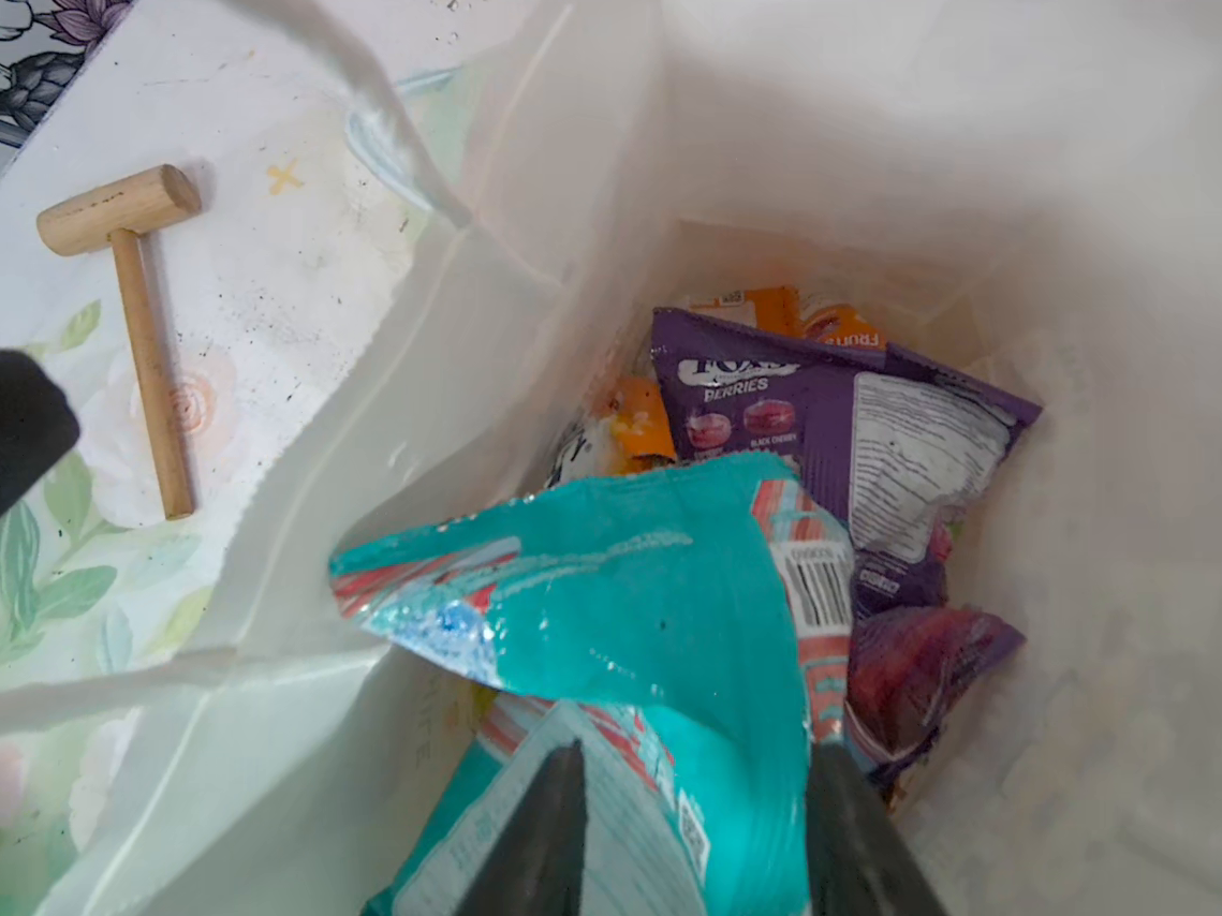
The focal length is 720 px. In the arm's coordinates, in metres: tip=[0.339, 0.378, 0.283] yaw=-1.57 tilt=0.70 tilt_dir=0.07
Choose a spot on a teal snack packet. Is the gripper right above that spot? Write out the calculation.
Teal snack packet: pixel (633, 619)
Where the gripper would land: (696, 735)
Error right in the picture ≈ -0.010 m
Error up in the picture ≈ 0.018 m
Picture right, in the arm's axes = (cos(yaw), sin(yaw)) = (cos(-1.57), sin(-1.57)) = (0.001, -1.000)
Picture up, in the arm's axes = (-sin(yaw), cos(yaw)) = (1.000, 0.001)
Move = error right · picture right + error up · picture up = -0.010 · (0.001, -1.000) + 0.018 · (1.000, 0.001) = (0.018, 0.010) m
Target = tip + move = (0.339, 0.378) + (0.018, 0.010) = (0.357, 0.388) m
Length of the move = √(0.018² + 0.010²) = 0.021 m
Lined up (within 0.02 m)? 0.021 ≥ 0.02, so no
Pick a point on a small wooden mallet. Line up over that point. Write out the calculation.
Small wooden mallet: pixel (131, 295)
Where the gripper would land: (696, 735)
Error right in the picture ≈ -0.314 m
Error up in the picture ≈ 0.159 m
Picture right, in the arm's axes = (cos(yaw), sin(yaw)) = (cos(-1.57), sin(-1.57)) = (0.001, -1.000)
Picture up, in the arm's axes = (-sin(yaw), cos(yaw)) = (1.000, 0.001)
Move = error right · picture right + error up · picture up = -0.314 · (0.001, -1.000) + 0.159 · (1.000, 0.001) = (0.159, 0.314) m
Target = tip + move = (0.339, 0.378) + (0.159, 0.314) = (0.498, 0.692) m
Length of the move = √(0.159² + 0.314²) = 0.352 m
Lined up already (within 0.02 m)? 0.352 ≥ 0.02, so no
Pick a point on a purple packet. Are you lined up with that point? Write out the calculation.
Purple packet: pixel (887, 429)
Where the gripper would land: (696, 735)
Error right in the picture ≈ 0.056 m
Error up in the picture ≈ 0.063 m
Picture right, in the arm's axes = (cos(yaw), sin(yaw)) = (cos(-1.57), sin(-1.57)) = (0.001, -1.000)
Picture up, in the arm's axes = (-sin(yaw), cos(yaw)) = (1.000, 0.001)
Move = error right · picture right + error up · picture up = 0.056 · (0.001, -1.000) + 0.063 · (1.000, 0.001) = (0.063, -0.056) m
Target = tip + move = (0.339, 0.378) + (0.063, -0.056) = (0.402, 0.322) m
Length of the move = √(0.063² + (-0.056)²) = 0.084 m
Lined up (within 0.02 m)? 0.084 ≥ 0.02, so no
